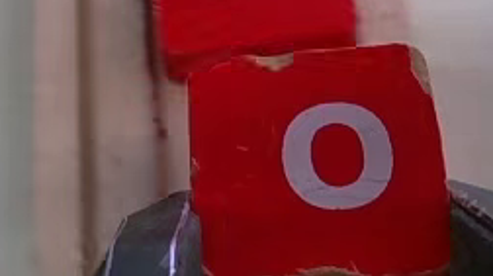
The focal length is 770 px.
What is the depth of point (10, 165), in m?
0.114
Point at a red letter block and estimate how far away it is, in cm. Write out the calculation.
Position in the image: (319, 190)
Endpoints: (192, 180), (444, 165)
Span in the image = √((444 - 192)² + (180 - 165)²) = 252 px
Physical span ≈ 3.0 cm
Distance from the camera = focal length · physical span / span in the image = 770 · 3.0 / 252 = 9.2 cm
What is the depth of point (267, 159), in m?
0.094
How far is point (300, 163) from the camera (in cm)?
9.4
